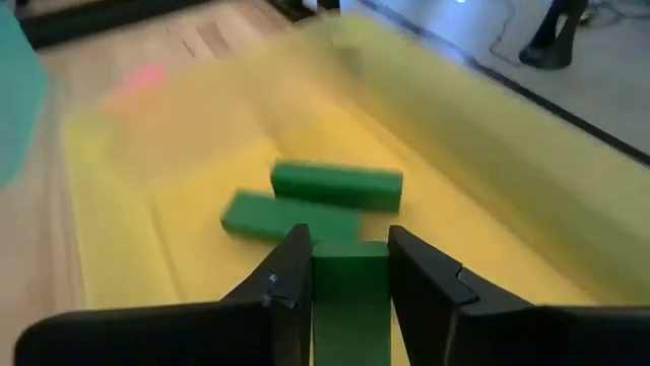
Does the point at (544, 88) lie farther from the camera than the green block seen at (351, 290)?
Yes
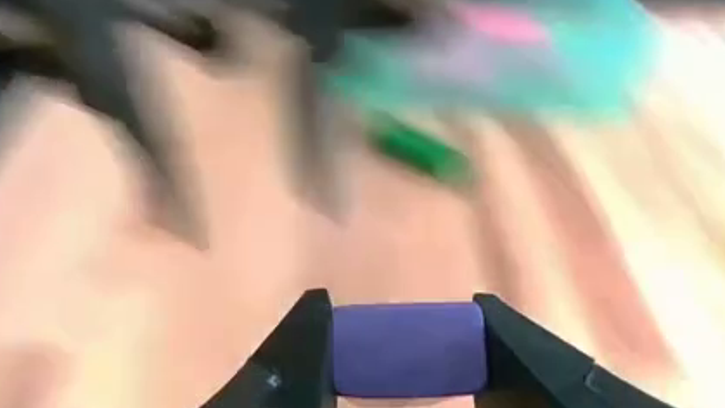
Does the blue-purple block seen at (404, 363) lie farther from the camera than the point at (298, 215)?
No
